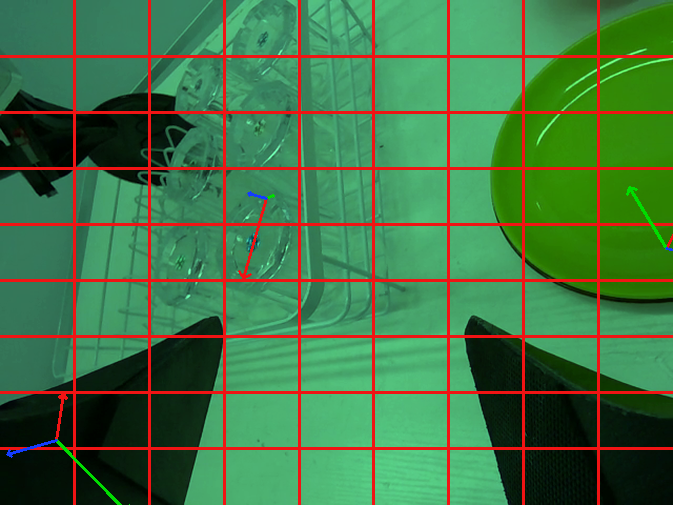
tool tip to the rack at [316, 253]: 6.4 centimeters
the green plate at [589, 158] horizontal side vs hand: right
